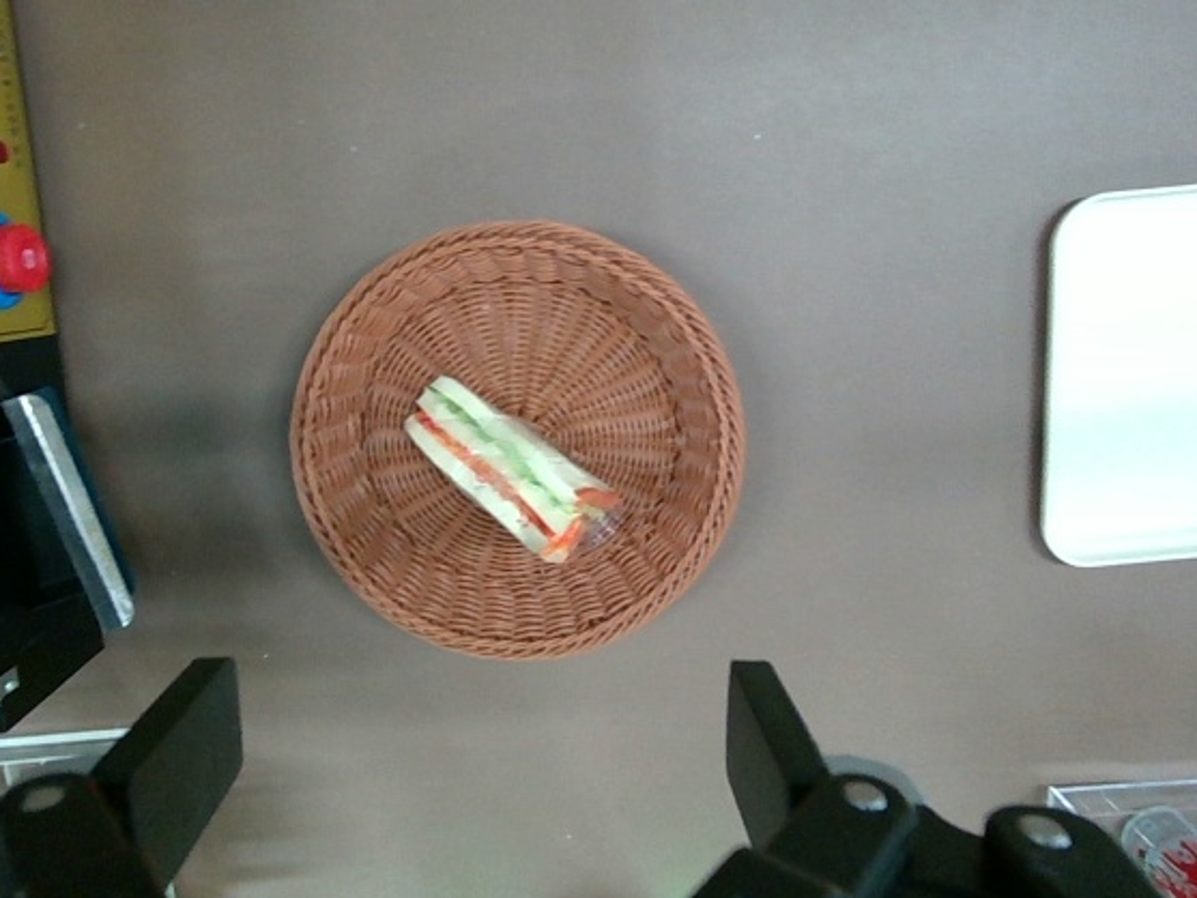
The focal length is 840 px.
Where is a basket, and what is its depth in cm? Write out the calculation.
Pixel: (534, 310)
Endpoints: (319, 540), (717, 341)
Size in pixels = √((717 - 319)² + (540 - 341)²) = 445 px
True size ≈ 29.1 cm
Distance from the camera = focal length · true size / size in pixels = 840 · 29.1 / 445 = 54.9 cm
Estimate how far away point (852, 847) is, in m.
0.095
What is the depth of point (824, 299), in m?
0.574
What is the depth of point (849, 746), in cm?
64.8
